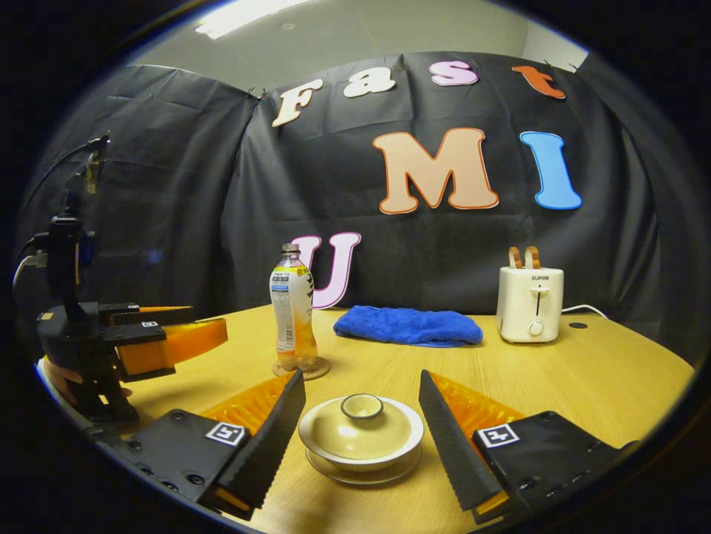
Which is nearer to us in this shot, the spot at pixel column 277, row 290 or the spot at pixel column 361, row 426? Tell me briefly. The nearer one is the spot at pixel column 361, row 426.
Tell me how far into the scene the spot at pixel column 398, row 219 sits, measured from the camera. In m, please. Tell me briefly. Close to 0.726 m.
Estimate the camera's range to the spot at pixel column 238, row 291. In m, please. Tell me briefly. I'd say 1.022 m.
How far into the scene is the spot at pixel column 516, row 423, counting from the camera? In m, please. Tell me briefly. Looks like 0.056 m.
